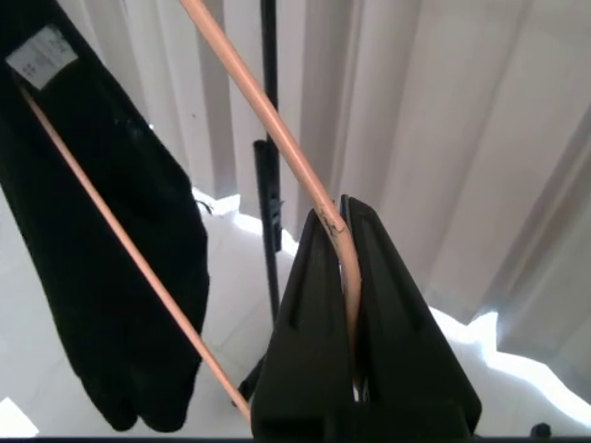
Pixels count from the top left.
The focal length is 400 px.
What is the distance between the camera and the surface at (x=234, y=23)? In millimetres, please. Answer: 1046 mm.
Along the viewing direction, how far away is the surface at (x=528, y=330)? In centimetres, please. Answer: 108.3 cm.
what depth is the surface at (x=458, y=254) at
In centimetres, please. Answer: 109.8 cm.
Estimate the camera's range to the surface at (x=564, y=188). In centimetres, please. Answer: 83.7 cm.
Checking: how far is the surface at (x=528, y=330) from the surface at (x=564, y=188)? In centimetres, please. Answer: 45.1 cm.
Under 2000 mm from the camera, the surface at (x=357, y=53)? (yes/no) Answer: Yes.
